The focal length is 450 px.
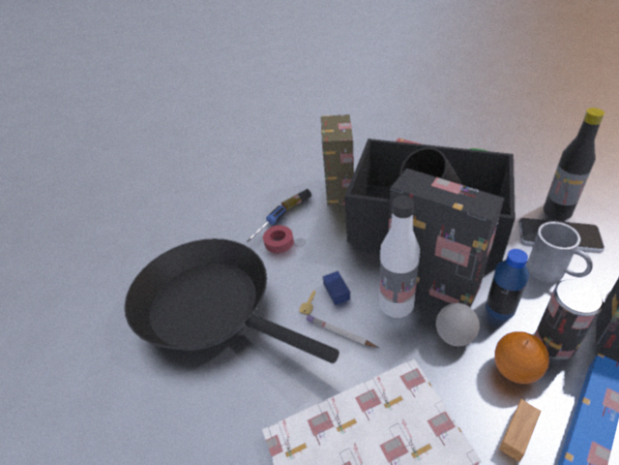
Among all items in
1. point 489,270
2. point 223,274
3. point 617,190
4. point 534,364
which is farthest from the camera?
point 617,190

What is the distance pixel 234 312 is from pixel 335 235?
0.256 m

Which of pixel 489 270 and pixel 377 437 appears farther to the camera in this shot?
pixel 489 270

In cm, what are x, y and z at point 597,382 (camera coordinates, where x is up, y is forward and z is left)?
(-21.0, 59.4, -40.4)

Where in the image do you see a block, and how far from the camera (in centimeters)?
(520,430), 57.3 centimeters

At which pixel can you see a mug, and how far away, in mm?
[553, 258], 733 mm

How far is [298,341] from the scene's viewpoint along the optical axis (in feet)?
2.190

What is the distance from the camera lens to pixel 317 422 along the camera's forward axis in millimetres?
622

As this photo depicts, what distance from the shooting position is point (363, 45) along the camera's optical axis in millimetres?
1631

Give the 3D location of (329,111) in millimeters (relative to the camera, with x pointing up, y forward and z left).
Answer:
(348, 1289, -58)

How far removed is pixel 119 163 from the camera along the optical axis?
118.0cm

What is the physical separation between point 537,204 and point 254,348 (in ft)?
2.157

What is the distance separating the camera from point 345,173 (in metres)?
0.923

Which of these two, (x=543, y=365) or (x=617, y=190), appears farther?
(x=617, y=190)

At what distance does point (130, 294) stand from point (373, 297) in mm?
421

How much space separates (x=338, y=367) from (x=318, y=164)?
55.6 cm

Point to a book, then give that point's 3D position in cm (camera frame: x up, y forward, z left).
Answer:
(374, 426), at (-26.7, 60.8, -9.0)

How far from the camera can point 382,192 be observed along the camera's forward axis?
0.998m

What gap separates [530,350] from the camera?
1.995ft

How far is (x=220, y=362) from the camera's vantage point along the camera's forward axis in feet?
2.388
